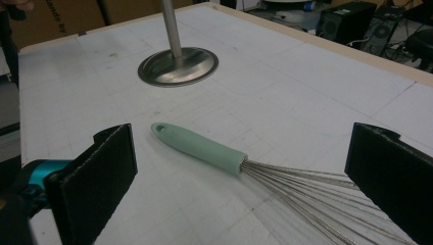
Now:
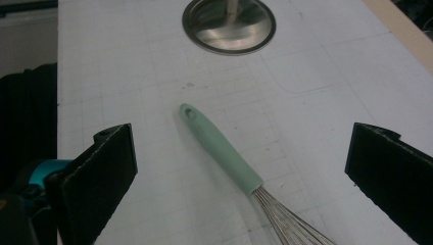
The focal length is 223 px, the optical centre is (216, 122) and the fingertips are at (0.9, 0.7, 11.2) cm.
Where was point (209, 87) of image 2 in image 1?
[175, 110]
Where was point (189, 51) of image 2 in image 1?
[149, 91]
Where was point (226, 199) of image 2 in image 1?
[219, 190]
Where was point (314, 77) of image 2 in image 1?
[261, 80]
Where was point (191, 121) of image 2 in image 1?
[164, 132]
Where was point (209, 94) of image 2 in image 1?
[176, 114]
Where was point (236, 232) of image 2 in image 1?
[239, 215]
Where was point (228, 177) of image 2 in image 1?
[214, 171]
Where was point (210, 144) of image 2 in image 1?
[187, 142]
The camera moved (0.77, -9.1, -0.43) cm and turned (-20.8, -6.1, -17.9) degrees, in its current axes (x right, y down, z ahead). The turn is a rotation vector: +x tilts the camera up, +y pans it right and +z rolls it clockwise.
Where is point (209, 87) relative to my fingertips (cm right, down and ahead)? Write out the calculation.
In image 1: (175, 110)
Lens distortion: small
Without the rotation = (175, 110) rotated by (20.8, 6.1, 17.9) degrees = (216, 16)
Shift in y = 16 - 87 = -71 px
Pixels from centre = 16 - 122 = -106 px
Depth = (focal length * move down - pixels from centre * move ahead) / shift = (223 * (-9.1) - (-106) * (-0.43)) / (-71) = (-2029.3 - 45.58) / (-71) = -2074.88 / (-71) = 29.2 cm
Right of the camera = (x - centre x) * depth / focal length = (209 - 216) * 29.2 / 223 = -0.9 cm
Down from the camera = (y - centre y) * depth / focal length = (87 - 122) * 29.2 / 223 = -4.6 cm
Offset = (right, down, depth) - fingertips = (-0.9, -4.6, 29.2) - (0.9, 0.7, 11.2) = (-1.8, -5.3, 18.0) cm
Between the fingers? no
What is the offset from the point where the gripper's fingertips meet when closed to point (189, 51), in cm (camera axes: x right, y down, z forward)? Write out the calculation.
In image 1: (149, 91)
Lens distortion: small
Without the rotation = (149, 91) rotated by (20.8, 6.1, 17.9) degrees = (194, -16)
Shift in y = -16 - 51 = -67 px
Pixels from centre = -16 - 122 = -138 px
Depth = (focal length * move down - pixels from centre * move ahead) / shift = (223 * (-9.1) - (-138) * (-0.43)) / (-67) = (-2029.3 - 59.34) / (-67) = -2088.64 / (-67) = 31.2 cm
Right of the camera = (x - centre x) * depth / focal length = (189 - 216) * 31.2 / 223 = -3.8 cm
Down from the camera = (y - centre y) * depth / focal length = (51 - 122) * 31.2 / 223 = -9.9 cm
Offset = (right, down, depth) - fingertips = (-3.8, -9.9, 31.2) - (0.9, 0.7, 11.2) = (-4.7, -10.6, 20.0) cm
Between the fingers? no
